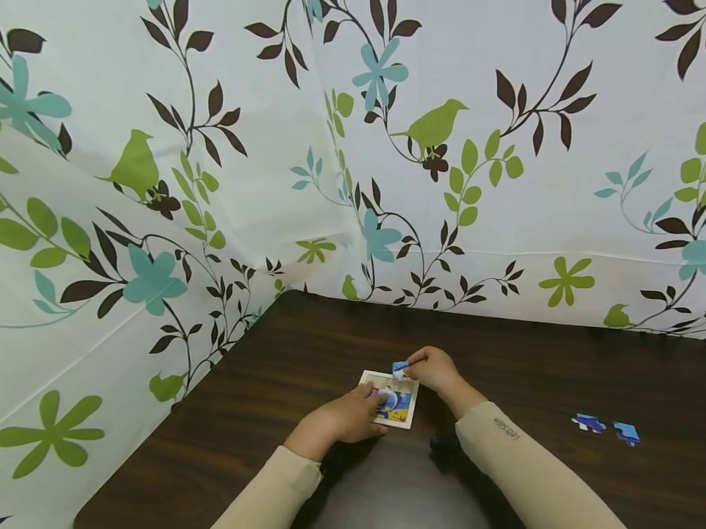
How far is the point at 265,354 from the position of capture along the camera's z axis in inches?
28.99

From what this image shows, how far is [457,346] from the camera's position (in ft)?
2.352

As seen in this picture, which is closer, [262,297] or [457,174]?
[457,174]

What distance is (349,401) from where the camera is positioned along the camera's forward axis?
1.688 feet

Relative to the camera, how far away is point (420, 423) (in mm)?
559

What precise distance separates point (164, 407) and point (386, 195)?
546 mm

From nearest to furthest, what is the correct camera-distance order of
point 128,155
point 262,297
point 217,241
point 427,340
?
point 128,155, point 217,241, point 427,340, point 262,297

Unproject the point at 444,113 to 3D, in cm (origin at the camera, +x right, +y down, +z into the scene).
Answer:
(13.5, -24.8, 48.6)

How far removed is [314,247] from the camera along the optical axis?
0.772 meters

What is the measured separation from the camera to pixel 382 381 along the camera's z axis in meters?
0.630

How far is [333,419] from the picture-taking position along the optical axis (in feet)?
1.500

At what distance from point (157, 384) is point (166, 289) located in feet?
0.576

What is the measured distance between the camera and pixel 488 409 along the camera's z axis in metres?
0.429

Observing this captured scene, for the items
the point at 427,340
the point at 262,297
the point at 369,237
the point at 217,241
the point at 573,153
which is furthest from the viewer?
the point at 262,297

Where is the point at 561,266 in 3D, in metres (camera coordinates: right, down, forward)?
(0.391, 0.003, 0.598)

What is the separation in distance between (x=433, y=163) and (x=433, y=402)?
1.512ft

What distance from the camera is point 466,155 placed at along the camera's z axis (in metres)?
0.511

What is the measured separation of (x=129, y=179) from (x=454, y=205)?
1.509 feet

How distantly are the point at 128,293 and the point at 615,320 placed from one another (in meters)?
0.867

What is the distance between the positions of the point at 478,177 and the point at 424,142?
0.353 feet

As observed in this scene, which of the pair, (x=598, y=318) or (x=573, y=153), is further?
(x=598, y=318)

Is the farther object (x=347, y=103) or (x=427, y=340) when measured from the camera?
(x=427, y=340)

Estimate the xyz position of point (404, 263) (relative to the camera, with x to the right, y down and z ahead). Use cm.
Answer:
(10.3, -0.3, 66.4)
